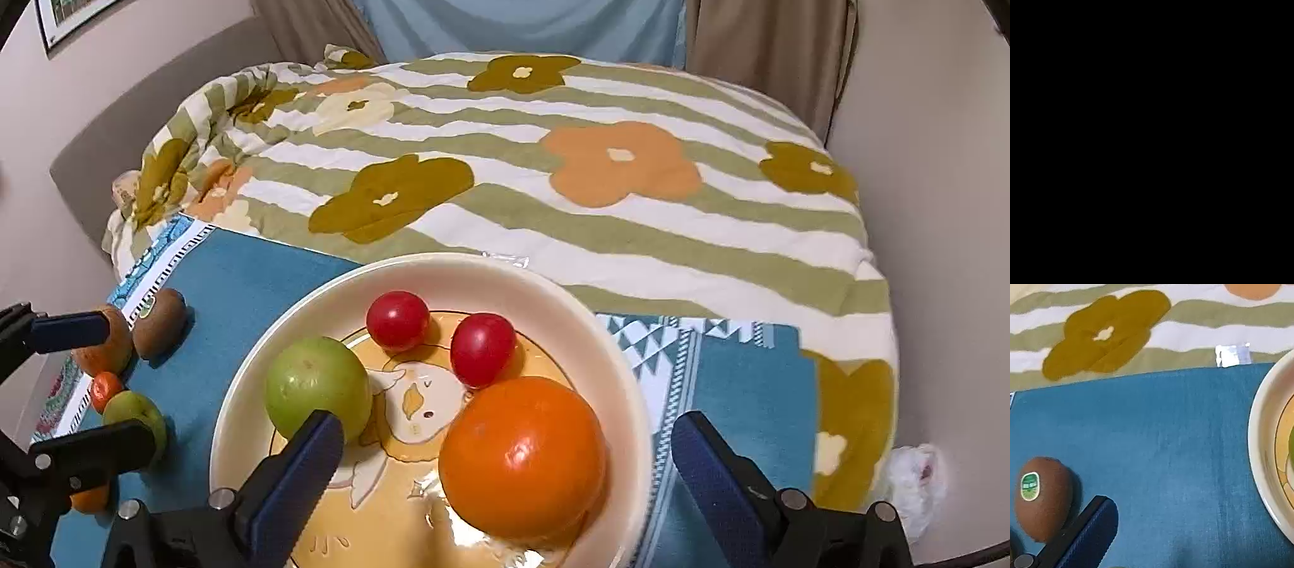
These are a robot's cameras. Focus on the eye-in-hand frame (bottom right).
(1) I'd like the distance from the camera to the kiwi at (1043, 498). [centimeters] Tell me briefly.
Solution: The distance from the camera to the kiwi at (1043, 498) is 20.2 cm.
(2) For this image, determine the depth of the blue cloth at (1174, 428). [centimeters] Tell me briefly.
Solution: From where the picture was taken, the blue cloth at (1174, 428) is about 24.1 cm away.
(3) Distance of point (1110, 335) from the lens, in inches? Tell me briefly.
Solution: The range from the camera to point (1110, 335) is 23.5 in.
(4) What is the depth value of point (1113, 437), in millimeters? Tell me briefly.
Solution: Looking through the camera, point (1113, 437) is about 252 mm away.
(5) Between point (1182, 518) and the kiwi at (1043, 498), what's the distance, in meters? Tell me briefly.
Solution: Measured point to point, point (1182, 518) and the kiwi at (1043, 498) are 0.102 m apart.
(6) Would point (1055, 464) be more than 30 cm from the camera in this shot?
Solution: No.
